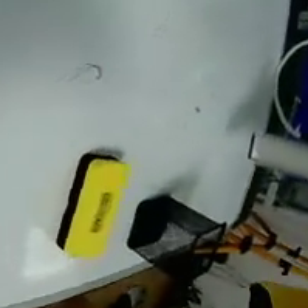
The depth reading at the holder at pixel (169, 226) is 0.406 m.
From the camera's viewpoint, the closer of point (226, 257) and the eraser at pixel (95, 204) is the eraser at pixel (95, 204).
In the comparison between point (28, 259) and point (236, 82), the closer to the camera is point (28, 259).
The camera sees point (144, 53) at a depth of 0.342 m.
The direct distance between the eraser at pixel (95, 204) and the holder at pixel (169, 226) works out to 0.123 m.
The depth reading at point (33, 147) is 0.272 m.
